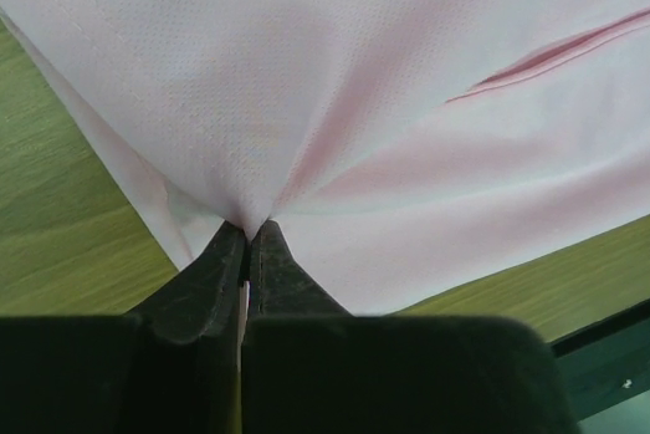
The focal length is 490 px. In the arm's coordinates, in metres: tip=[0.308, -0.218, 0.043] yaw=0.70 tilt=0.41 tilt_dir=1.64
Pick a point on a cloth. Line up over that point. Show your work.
Cloth: pixel (281, 30)
Going straight down, the gripper lands at: (236, 180)
Error right in the picture ≈ 0.015 m
Error up in the picture ≈ 0.053 m
Picture right, in the arm's axes = (cos(yaw), sin(yaw)) = (cos(0.70), sin(0.70)) = (0.765, 0.644)
Picture up, in the arm's axes = (-sin(yaw), cos(yaw)) = (-0.644, 0.765)
Move = error right × picture right + error up × picture up = 0.015 × (0.765, 0.644) + 0.053 × (-0.644, 0.765) = (-0.023, 0.050) m
New position = tip + move = (0.308, -0.218) + (-0.023, 0.050) = (0.285, -0.168) m
Distance to move = √((-0.023)² + 0.050²) = 0.055 m
Lined up to begin with (within 0.02 m)? 0.055 ≥ 0.02, so no
